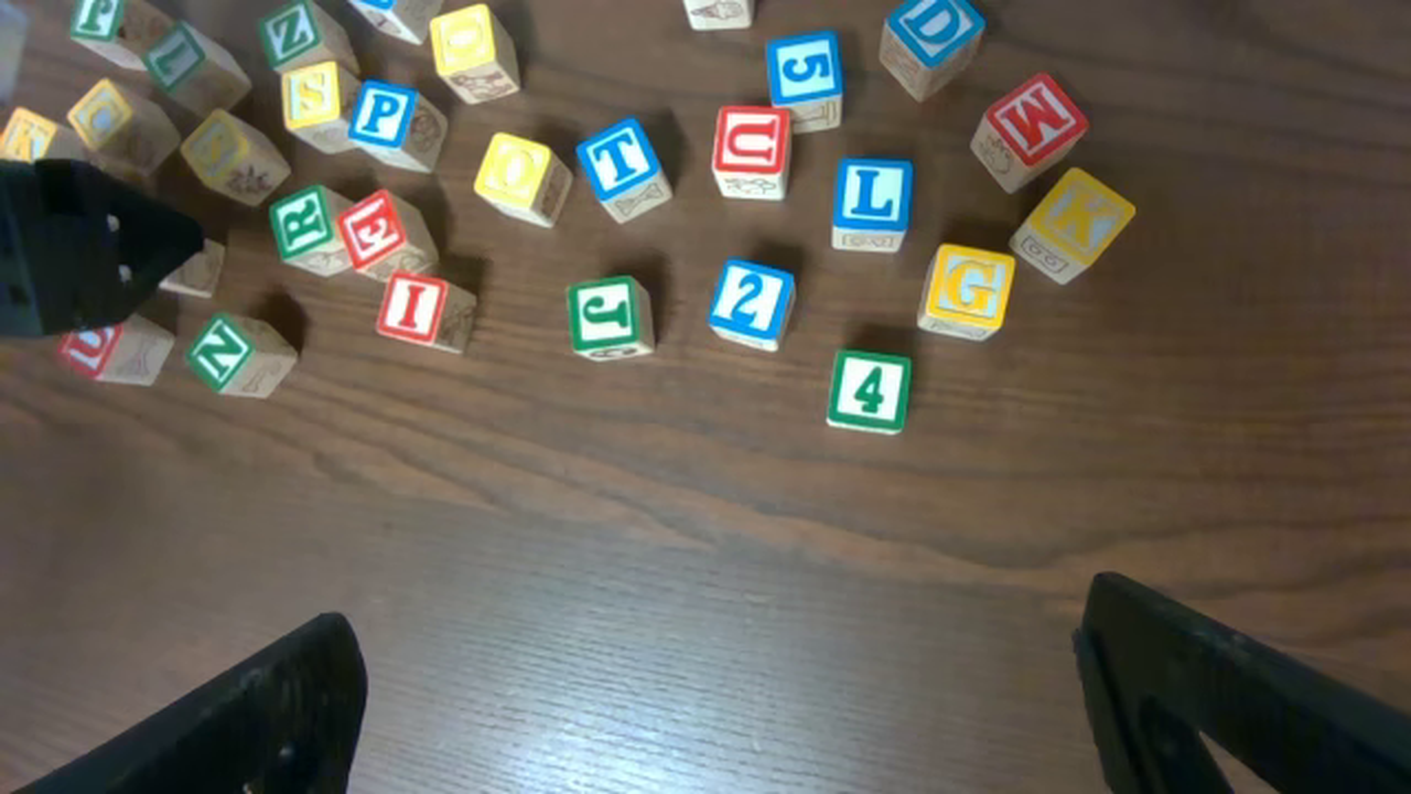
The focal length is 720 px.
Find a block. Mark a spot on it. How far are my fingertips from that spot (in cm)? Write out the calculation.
Where the fingertips would meet: pixel (696, 656), depth ≈ 9.5 cm
Block: pixel (1030, 131), depth ≈ 28.6 cm
Forward = object depth − fingertip depth = 28.6 − 9.5 = 19.1 cm
Right of the fingertips ≈ 13.4 cm
Down from the fingertips ≈ -14.0 cm
Straight-line distance = √(forward² + right² + down²) = √(19.1² + 13.4² + (-14.0)²) = 27.2 cm
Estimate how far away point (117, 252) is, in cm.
29.9
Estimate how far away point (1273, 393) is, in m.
0.290
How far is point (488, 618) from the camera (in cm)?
33.6
